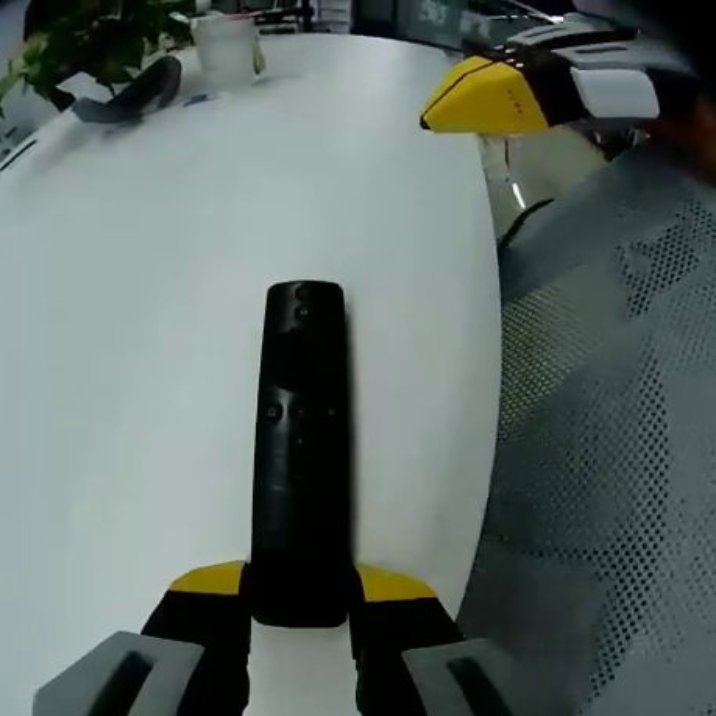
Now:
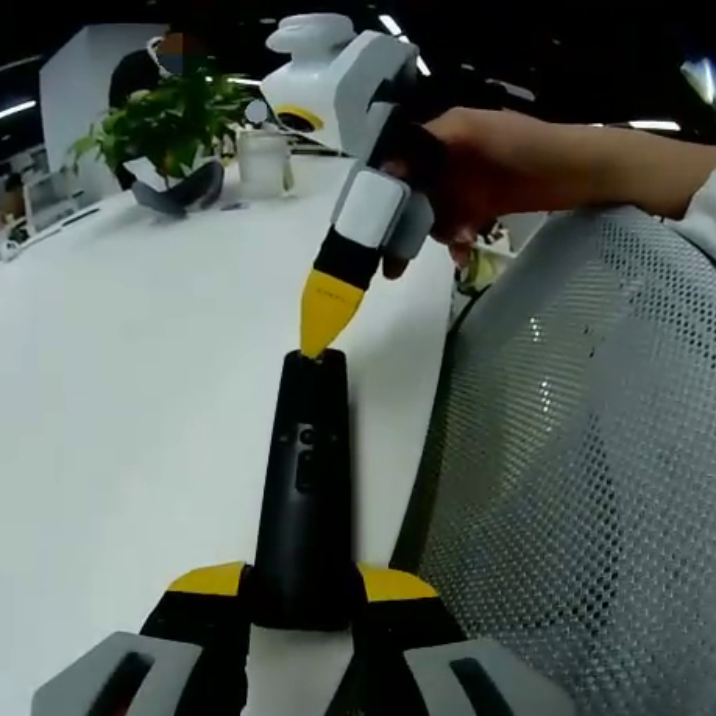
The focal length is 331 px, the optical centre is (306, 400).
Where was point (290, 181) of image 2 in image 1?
[262, 64]
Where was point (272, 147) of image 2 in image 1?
[236, 31]
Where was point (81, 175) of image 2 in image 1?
[9, 115]
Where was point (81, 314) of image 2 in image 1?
[45, 271]
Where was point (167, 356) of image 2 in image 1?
[170, 309]
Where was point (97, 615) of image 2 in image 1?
hidden
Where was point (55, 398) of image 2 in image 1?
[46, 395]
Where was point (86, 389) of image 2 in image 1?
[80, 375]
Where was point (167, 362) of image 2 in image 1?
[173, 318]
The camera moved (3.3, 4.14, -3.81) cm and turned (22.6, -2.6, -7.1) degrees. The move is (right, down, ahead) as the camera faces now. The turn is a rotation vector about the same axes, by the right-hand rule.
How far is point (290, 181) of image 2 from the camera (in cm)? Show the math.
Same point in image 1: (262, 64)
Lens distortion: too large to triangulate
Depth by eye ≈ 52.3 cm
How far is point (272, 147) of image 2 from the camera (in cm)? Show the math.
Same point in image 1: (236, 31)
Lens distortion: too large to triangulate
Depth by eye ≈ 43.8 cm
